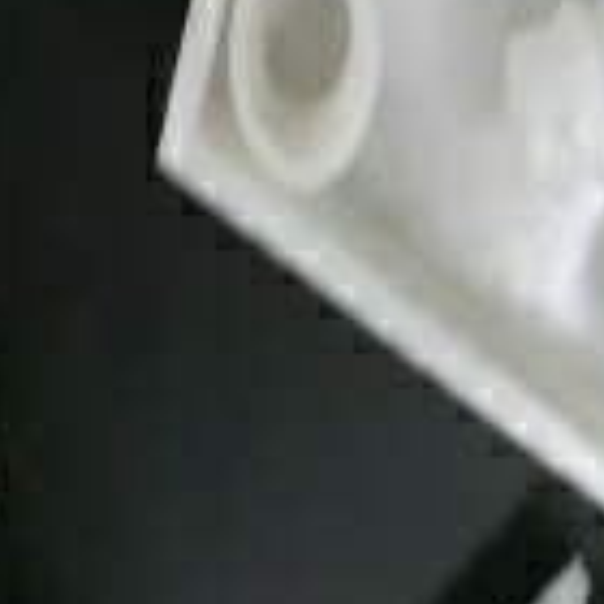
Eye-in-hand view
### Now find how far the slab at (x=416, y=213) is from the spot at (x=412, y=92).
18 mm

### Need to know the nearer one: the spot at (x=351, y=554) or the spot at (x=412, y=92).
The spot at (x=412, y=92)

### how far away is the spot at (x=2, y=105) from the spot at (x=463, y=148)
121 mm

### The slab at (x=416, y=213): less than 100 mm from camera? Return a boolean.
False

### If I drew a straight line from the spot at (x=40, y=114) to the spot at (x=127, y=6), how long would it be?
29 mm

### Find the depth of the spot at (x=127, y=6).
170 mm

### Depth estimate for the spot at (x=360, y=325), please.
190 mm

